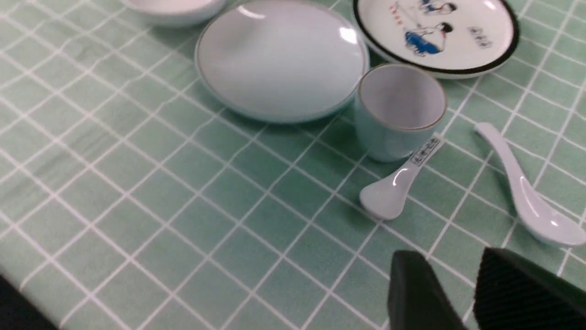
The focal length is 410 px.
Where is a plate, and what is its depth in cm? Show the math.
Location: (281, 53)
Edge pixels: (195, 61), (368, 61)
Span in the image = 368 - 195 = 173 px
Actual span ≈ 18.1 cm
Depth = focal length × actual span / span in the image = 410 × 18.1 / 173 = 42.9 cm
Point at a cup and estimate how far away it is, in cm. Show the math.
Location: (399, 101)
Edge pixels: (368, 155), (419, 68)
Span in the image = √((419 - 368)² + (155 - 68)²) = 101 px
Actual span ≈ 8.8 cm
Depth = focal length × actual span / span in the image = 410 × 8.8 / 101 = 35.7 cm
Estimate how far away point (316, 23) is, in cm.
47.9
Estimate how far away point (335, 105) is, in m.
0.411
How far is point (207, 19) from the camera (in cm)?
48.8
